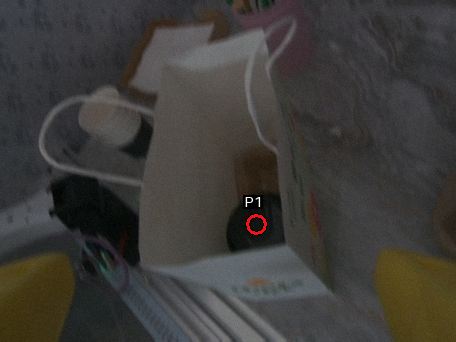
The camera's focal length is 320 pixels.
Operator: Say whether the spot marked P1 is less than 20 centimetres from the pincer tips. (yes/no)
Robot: No.
